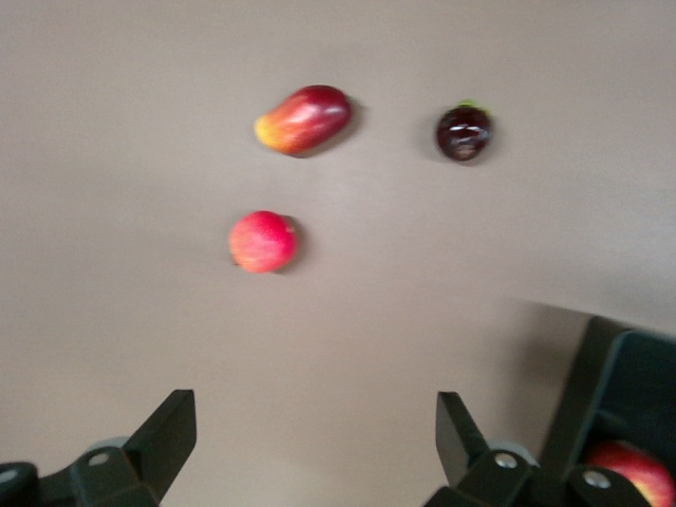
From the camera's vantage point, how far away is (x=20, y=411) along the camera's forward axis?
0.70 m

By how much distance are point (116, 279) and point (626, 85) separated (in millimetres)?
709

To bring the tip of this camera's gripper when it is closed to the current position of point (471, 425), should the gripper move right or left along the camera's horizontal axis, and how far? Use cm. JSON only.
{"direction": "right", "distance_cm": 5.0}

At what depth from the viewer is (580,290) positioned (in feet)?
1.51

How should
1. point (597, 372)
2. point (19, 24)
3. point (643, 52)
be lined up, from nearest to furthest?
point (597, 372), point (643, 52), point (19, 24)

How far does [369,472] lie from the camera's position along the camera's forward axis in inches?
21.49

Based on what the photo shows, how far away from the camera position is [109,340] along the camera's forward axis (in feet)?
2.09

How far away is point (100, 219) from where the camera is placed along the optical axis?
620mm

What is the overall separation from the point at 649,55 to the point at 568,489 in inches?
19.64

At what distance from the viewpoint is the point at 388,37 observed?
1.603ft

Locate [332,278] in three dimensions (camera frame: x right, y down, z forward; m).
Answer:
(-0.012, 0.026, 0.534)

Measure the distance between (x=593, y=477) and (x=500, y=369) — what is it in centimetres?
42.5

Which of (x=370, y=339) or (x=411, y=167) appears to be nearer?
(x=411, y=167)

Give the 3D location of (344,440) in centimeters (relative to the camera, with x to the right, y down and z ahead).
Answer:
(0.5, 24.7, 55.1)

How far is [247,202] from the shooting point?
0.56 metres

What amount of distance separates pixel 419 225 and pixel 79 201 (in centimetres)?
51.8

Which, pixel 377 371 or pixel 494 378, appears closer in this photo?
pixel 494 378

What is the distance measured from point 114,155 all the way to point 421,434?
1.922 ft

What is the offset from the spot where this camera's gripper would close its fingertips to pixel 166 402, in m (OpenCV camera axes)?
(-0.049, -0.013, -0.027)

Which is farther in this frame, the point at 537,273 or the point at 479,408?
the point at 479,408

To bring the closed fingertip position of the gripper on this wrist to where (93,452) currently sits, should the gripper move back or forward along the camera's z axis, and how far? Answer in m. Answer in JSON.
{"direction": "back", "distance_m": 0.059}

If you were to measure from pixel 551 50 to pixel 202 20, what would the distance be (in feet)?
1.45

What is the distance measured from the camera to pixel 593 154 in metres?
0.45

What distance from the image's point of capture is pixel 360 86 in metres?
0.50

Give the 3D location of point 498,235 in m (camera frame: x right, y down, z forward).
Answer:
(0.183, -0.027, 0.478)

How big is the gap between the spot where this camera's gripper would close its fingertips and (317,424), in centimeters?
42.8

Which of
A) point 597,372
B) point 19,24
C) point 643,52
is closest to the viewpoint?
point 597,372
